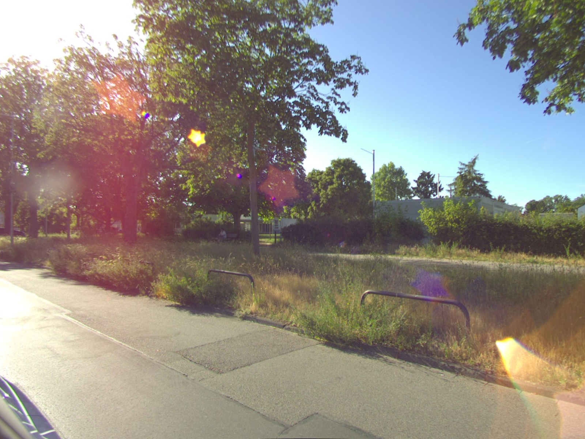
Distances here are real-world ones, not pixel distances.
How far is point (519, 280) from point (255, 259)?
6.28 m

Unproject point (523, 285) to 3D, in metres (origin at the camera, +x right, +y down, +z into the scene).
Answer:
(4.22, 1.17, 6.49)

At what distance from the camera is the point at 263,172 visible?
87.6ft

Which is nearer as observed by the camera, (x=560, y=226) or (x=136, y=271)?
(x=136, y=271)

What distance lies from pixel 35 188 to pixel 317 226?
15.8 meters

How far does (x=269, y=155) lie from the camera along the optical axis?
29.3 m

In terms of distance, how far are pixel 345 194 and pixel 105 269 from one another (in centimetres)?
3081

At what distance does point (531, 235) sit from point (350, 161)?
27518 millimetres

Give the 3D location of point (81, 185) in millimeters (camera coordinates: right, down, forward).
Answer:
(-11933, -1888, 21203)

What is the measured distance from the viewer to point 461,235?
15.1 metres

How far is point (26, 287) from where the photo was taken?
31.7ft

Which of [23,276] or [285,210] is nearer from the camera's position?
[23,276]

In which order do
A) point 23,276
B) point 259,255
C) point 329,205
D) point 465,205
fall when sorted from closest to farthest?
point 259,255 < point 23,276 < point 465,205 < point 329,205

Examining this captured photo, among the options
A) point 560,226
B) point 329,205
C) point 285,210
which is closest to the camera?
point 560,226

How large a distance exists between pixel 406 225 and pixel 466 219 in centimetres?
277

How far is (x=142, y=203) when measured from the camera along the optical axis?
1688 inches

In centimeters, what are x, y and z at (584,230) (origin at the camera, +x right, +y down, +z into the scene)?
(1019, 38, 1231)

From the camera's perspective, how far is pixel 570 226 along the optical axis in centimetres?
1263

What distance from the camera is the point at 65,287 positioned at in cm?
960

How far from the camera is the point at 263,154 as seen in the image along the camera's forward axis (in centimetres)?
2710

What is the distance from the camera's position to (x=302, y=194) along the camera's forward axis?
3053 centimetres

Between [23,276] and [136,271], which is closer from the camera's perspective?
[136,271]

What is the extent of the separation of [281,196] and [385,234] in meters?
11.5
